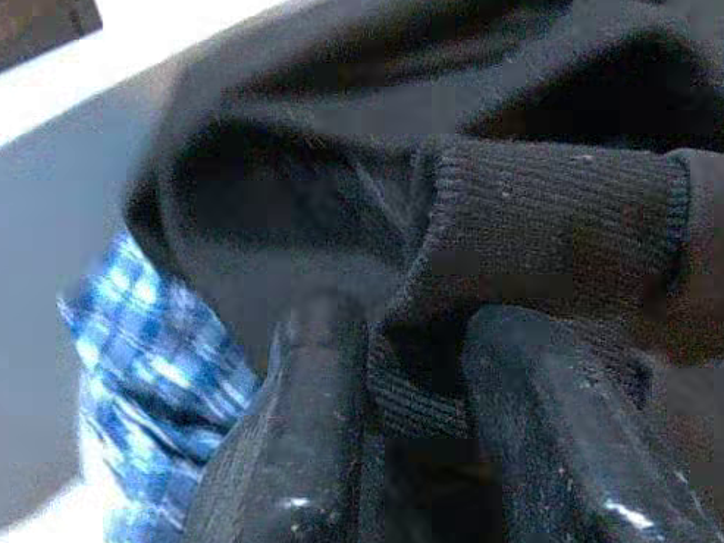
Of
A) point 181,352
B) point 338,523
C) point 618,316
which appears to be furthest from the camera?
point 181,352

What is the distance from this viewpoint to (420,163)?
3.71 inches

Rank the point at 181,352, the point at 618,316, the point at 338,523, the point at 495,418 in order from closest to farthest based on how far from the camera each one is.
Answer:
the point at 338,523 < the point at 495,418 < the point at 618,316 < the point at 181,352

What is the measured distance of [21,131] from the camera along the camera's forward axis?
199 millimetres

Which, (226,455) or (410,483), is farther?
(410,483)

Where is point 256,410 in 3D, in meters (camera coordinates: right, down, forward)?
(-0.012, 0.016, 0.068)

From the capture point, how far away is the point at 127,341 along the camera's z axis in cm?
19.4

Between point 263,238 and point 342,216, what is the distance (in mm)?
20

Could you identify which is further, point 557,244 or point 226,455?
point 557,244

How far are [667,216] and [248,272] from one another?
85 millimetres

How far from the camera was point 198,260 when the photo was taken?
0.14 metres

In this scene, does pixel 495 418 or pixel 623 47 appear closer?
pixel 495 418

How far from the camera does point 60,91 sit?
20.7 centimetres

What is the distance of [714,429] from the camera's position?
107mm

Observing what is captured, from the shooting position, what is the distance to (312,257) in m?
0.13

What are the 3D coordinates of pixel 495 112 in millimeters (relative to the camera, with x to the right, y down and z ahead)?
(25, -30, 114)

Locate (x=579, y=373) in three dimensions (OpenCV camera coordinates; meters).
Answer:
(0.026, 0.012, 0.070)

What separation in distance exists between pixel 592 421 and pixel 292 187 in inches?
3.62

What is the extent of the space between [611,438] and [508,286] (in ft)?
0.12

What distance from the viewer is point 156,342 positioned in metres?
0.19

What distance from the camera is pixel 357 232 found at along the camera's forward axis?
0.428 ft
